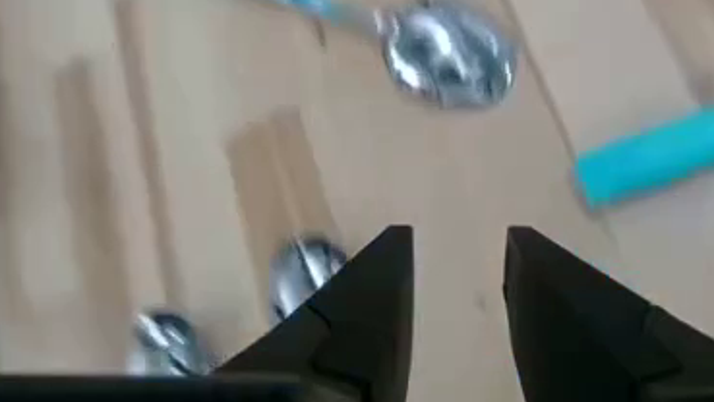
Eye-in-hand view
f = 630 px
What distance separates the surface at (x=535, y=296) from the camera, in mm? 87 millimetres.
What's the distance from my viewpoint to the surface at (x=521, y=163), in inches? 8.8 inches.
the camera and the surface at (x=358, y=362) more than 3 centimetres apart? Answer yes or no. Yes.
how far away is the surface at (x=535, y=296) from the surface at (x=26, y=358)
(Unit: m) 0.280 metres.
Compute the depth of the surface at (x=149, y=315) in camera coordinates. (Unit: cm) 27.4 centimetres.
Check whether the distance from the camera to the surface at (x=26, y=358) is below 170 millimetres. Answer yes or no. No.
